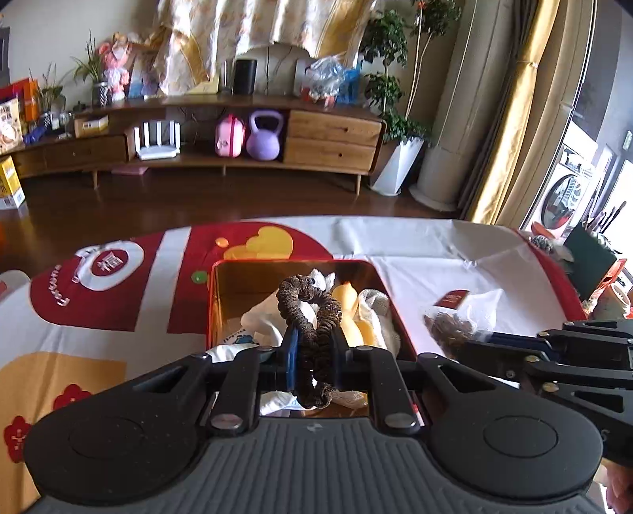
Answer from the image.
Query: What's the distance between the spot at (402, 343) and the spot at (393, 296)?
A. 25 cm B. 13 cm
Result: B
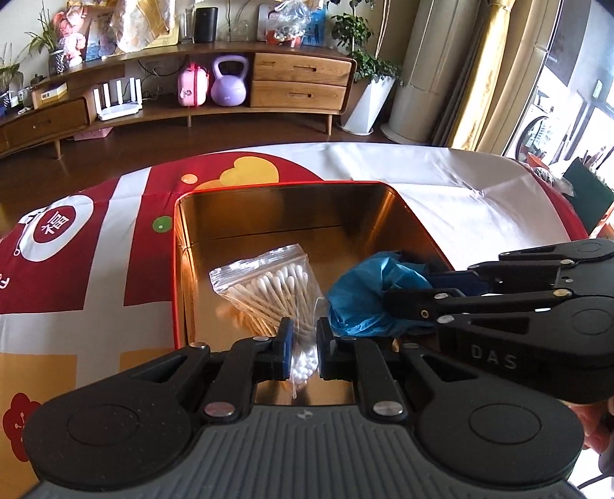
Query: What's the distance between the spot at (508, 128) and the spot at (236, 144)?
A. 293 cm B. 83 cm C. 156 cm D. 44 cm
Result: C
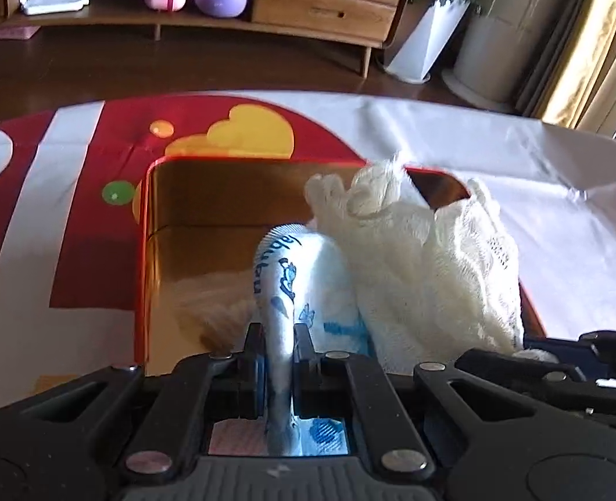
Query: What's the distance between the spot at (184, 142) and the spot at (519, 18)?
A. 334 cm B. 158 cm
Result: B
